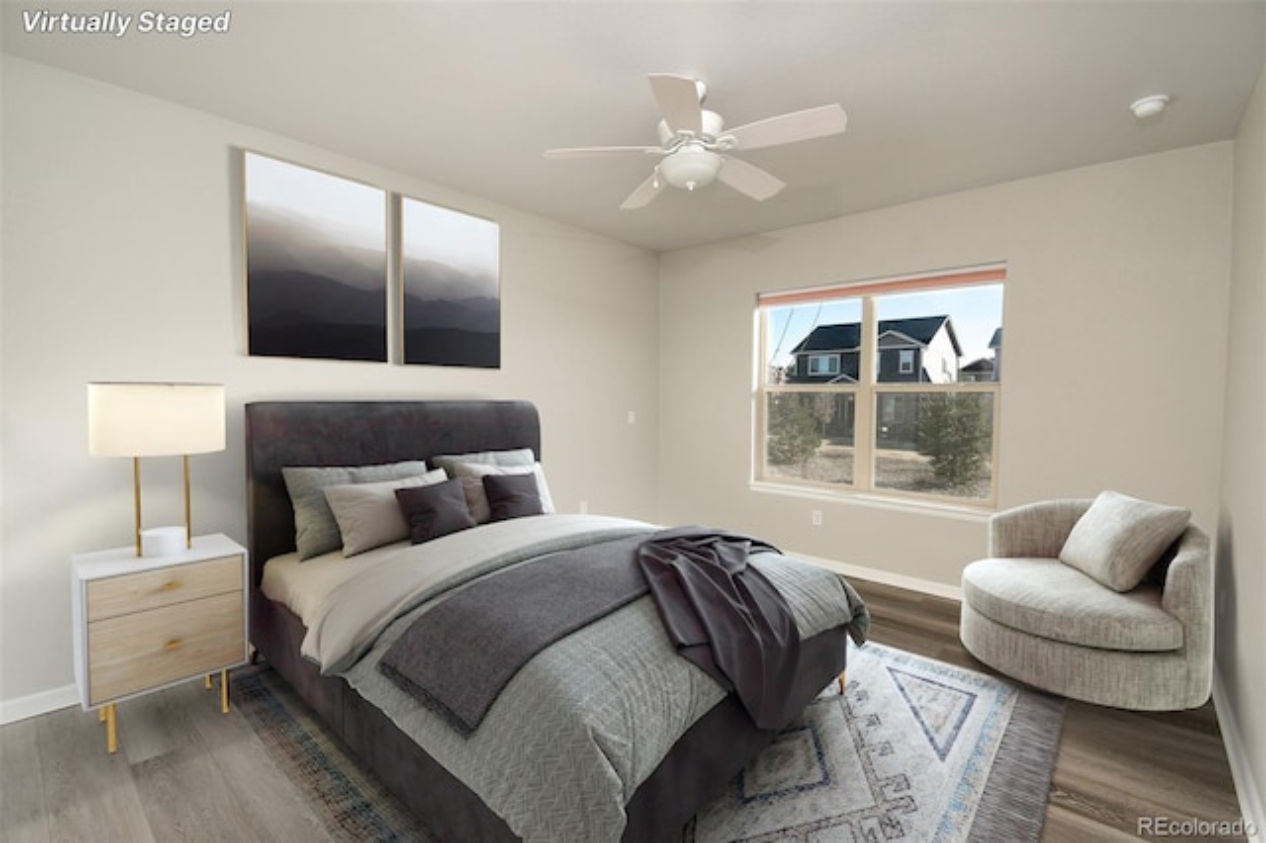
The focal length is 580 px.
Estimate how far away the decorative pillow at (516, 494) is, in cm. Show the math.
Edge pixels: (486, 499), (540, 490)
Actual size ≈ 29.9 cm
Apparent size = √((540 − 486)² + (499 − 490)²) = 55 px
Depth = focal length × actual size / apparent size = 580 × 29.9 / 55 = 315.3 cm
